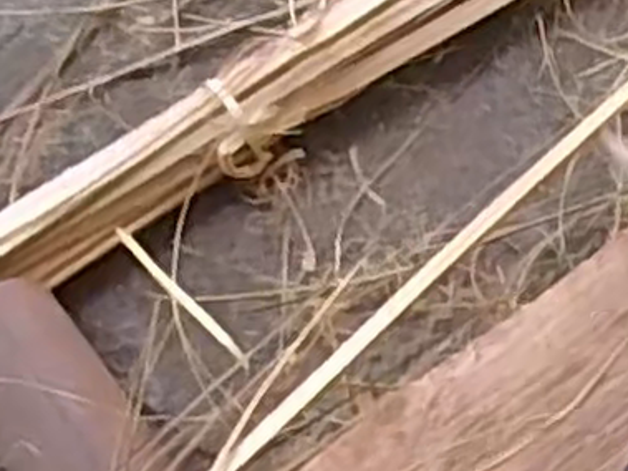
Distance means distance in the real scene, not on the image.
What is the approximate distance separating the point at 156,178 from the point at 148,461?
0.173 metres

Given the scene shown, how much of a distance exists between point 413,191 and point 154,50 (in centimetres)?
20.1

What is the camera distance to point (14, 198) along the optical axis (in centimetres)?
73.2

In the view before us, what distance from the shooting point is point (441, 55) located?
2.400ft

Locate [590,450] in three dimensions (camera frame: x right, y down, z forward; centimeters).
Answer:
(12.5, 9.6, 51.2)

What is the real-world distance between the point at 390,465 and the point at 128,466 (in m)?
0.143

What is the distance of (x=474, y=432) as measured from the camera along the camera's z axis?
20.42 inches

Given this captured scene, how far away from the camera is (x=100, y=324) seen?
0.690m

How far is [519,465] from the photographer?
51.0cm

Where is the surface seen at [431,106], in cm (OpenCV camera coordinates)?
(7.5, -8.2, 72.6)

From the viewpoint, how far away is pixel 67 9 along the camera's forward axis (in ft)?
2.614

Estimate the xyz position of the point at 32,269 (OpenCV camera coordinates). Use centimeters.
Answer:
(-15.5, 1.8, 67.8)

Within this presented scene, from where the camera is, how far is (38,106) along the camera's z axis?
0.763 m

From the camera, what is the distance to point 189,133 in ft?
2.276

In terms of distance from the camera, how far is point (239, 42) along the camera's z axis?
29.72 inches
